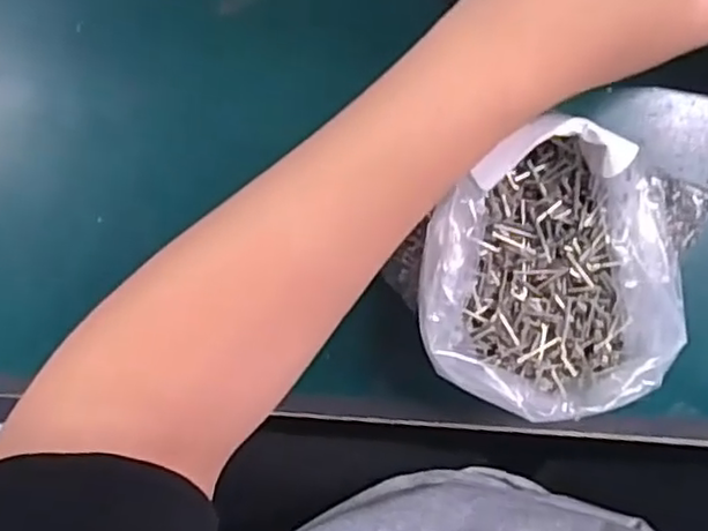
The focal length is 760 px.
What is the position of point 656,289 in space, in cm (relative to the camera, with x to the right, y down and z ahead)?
(11.4, 0.9, 28.3)

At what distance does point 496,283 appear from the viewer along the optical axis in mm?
300

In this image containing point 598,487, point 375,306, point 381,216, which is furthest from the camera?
point 598,487

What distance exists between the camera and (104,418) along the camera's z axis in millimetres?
265

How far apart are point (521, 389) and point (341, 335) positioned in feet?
0.28

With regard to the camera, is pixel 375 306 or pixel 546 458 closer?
pixel 375 306

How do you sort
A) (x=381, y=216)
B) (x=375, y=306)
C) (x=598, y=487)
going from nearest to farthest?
(x=381, y=216)
(x=375, y=306)
(x=598, y=487)

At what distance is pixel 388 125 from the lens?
0.832ft

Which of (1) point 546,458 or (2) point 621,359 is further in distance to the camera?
(1) point 546,458

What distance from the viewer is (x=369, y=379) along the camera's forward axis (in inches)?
13.64

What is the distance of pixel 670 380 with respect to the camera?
1.104 ft

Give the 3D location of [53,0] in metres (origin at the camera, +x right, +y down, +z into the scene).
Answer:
(-0.143, -0.127, 0.365)

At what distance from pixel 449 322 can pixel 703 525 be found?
33.6 cm

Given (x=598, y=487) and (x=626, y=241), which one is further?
(x=598, y=487)

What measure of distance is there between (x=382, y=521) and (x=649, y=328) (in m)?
0.16

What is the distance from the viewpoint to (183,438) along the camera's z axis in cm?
27.9

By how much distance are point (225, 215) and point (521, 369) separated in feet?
0.43

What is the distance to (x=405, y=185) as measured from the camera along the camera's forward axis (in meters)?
0.27

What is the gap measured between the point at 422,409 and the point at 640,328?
0.10 m

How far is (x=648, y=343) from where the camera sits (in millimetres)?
294

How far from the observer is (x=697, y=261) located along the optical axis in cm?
33.1

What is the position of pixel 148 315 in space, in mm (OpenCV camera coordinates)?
(-74, 18, 275)

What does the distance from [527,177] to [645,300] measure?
66mm
